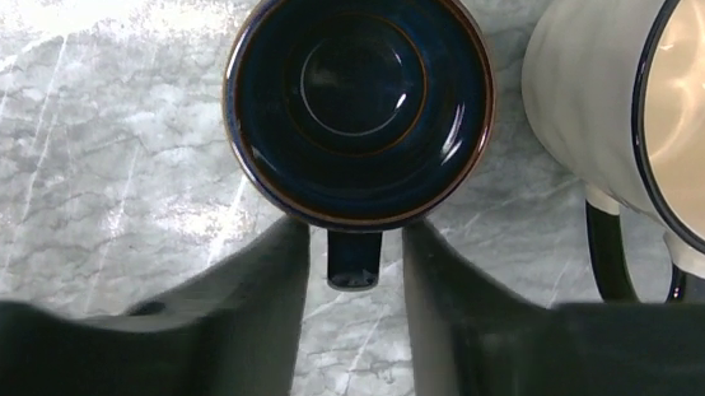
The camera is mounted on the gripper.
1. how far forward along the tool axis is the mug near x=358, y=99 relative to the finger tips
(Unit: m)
approx. 0.024 m
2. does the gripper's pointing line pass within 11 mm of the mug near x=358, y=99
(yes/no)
no
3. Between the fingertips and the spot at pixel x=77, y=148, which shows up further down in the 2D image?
the fingertips
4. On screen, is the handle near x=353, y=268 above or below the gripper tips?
below
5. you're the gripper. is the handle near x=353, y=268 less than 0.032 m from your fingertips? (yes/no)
yes
